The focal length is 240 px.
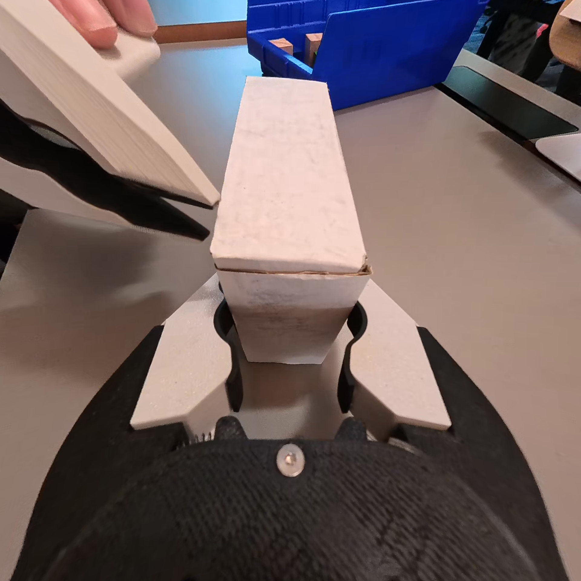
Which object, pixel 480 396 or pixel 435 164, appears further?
pixel 435 164

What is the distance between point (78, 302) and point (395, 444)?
0.23m

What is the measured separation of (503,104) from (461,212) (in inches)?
11.42

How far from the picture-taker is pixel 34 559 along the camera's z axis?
0.133 feet

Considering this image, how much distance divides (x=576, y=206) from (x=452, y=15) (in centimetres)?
30.5

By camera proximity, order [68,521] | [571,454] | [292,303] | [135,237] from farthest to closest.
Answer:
[135,237], [571,454], [292,303], [68,521]

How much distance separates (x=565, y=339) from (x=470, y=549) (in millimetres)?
222

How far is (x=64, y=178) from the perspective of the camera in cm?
7.9

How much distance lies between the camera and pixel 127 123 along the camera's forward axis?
0.06 metres

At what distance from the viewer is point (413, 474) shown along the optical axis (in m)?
0.05

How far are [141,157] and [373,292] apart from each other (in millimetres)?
95

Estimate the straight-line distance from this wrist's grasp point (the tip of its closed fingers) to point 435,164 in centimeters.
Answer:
26.6

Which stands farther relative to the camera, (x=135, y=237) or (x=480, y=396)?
(x=135, y=237)

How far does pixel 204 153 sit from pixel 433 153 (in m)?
0.29

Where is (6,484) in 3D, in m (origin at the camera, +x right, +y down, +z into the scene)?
(-0.153, 0.104, 0.131)

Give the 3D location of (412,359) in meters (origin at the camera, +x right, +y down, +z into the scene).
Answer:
(0.038, 0.022, 0.076)

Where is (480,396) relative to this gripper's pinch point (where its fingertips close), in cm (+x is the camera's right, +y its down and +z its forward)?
(5.1, 4.3, -8.7)

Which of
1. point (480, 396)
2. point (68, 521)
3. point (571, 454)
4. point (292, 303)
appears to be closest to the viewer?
point (68, 521)

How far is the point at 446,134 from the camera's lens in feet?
1.09

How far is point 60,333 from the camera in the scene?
177mm

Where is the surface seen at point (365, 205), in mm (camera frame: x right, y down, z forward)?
(79, -89, 255)

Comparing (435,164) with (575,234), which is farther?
(435,164)

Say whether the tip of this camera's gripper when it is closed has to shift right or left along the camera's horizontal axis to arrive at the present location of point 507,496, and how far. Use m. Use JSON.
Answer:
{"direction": "right", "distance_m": 0.043}

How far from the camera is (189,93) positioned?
1.280ft

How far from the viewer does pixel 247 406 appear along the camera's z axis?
0.15 meters

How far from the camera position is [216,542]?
40mm

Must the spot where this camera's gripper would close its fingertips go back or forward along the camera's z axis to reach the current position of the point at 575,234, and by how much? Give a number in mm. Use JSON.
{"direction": "forward", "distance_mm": 83}
